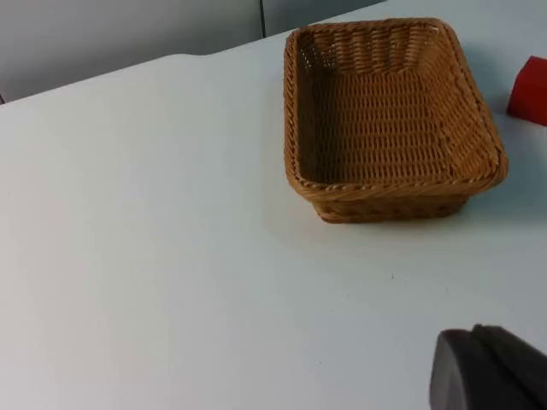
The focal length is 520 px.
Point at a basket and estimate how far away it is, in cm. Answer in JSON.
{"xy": [389, 119], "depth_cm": 60.9}
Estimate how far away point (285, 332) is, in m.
0.448
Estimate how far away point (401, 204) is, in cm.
49.1
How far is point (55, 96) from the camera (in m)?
0.727
